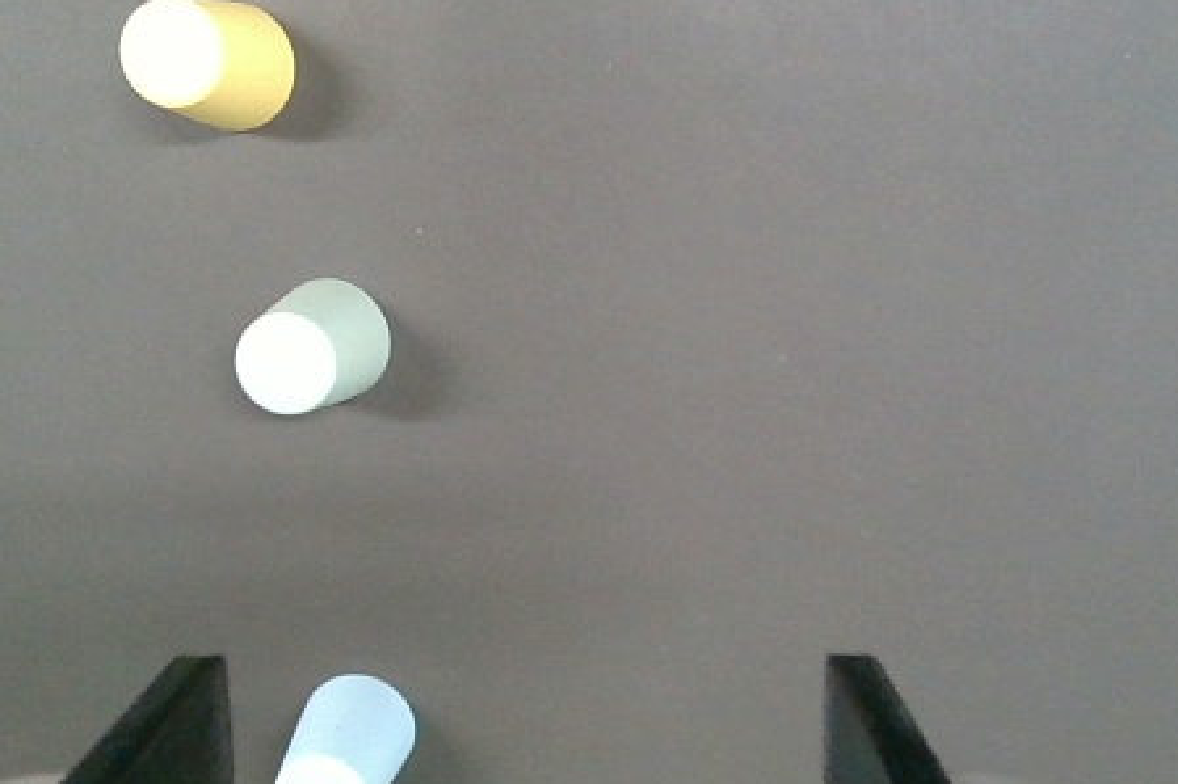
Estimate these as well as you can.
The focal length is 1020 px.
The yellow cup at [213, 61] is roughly 7 centimeters across.
